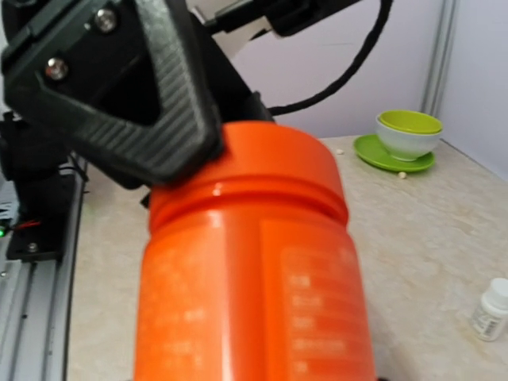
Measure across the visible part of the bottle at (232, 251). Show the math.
Real span: about 4.4 cm
Edge pixels: (146, 251), (355, 251)
Apparent span = 355 - 146 = 209 px
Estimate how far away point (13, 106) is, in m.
0.109
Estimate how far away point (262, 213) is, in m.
0.075
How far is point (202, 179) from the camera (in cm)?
8.0
